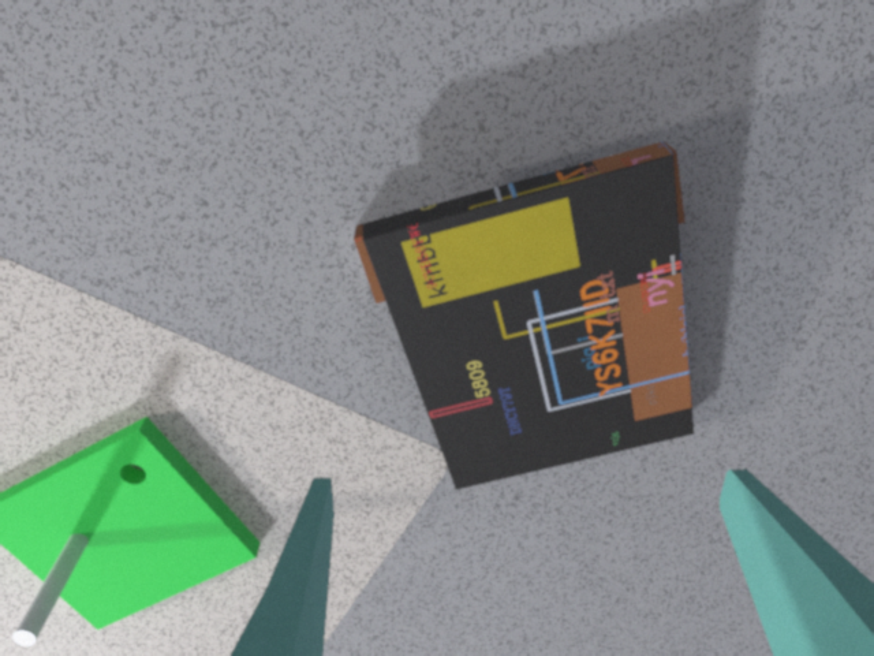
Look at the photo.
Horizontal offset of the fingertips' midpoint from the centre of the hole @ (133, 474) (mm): 206 millimetres
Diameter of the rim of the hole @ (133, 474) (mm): 13 millimetres
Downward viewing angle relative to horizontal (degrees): 62 degrees
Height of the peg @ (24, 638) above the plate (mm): 60 millimetres
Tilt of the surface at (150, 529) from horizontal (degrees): 0 degrees
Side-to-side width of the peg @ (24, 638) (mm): 10 millimetres
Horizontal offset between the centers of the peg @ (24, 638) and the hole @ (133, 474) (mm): 55 millimetres
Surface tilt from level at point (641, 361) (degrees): 8 degrees
